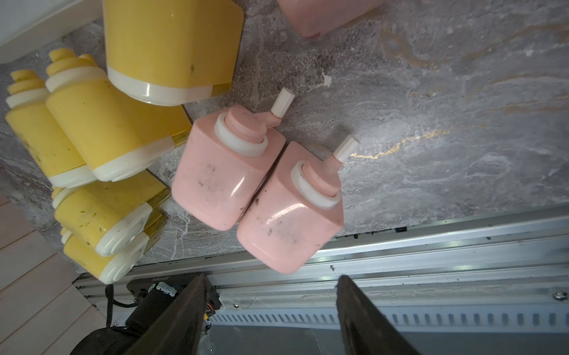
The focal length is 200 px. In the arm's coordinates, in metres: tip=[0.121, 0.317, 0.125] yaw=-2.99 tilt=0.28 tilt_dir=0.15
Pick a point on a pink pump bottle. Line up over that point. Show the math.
Pink pump bottle: at (293, 217)
Spot straight below the gripper: (290, 235)
Offset right in the image ≈ 0.001 m
Offset up in the image ≈ 0.013 m
Image right, in the arm's axes = (cos(yaw), sin(yaw)) = (cos(-2.99), sin(-2.99)) = (-0.989, -0.151)
Image up, in the arm's axes = (-sin(yaw), cos(yaw)) = (0.151, -0.989)
Move = offset right × image right + offset up × image up = 0.001 × (-0.989, -0.151) + 0.013 × (0.151, -0.989) = (0.001, -0.013) m
Goal = tip + move = (0.121, 0.317) + (0.001, -0.013) = (0.122, 0.304) m
Distance to move = √(0.001² + (-0.013)²) = 0.013 m
Lined up already (within 0.02 m)? 0.013 < 0.02, so yes
